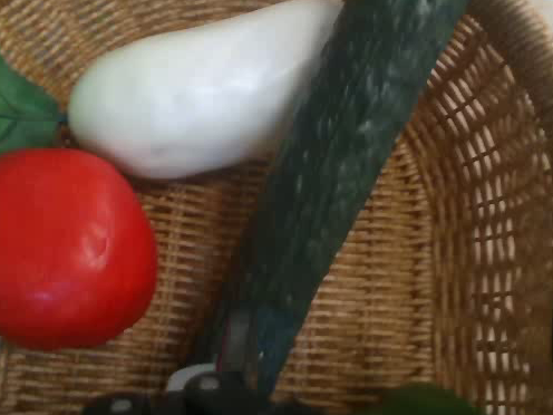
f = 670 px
### I want to know how far the red tomato at <47, 244> is from the spot at <55, 365>. Reply in plain English.
The actual distance between the red tomato at <47, 244> and the spot at <55, 365> is close to 7.2cm.

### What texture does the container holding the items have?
A woven wicker texture

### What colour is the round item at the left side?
Bright red

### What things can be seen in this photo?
A wicker basket holds a red tomato, a long dark green cucumber, a smooth white vegetable and a green leaf, with part of a dark gripper and a green object at the bottom edge.

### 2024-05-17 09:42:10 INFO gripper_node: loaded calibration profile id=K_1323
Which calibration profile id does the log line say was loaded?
K_1323

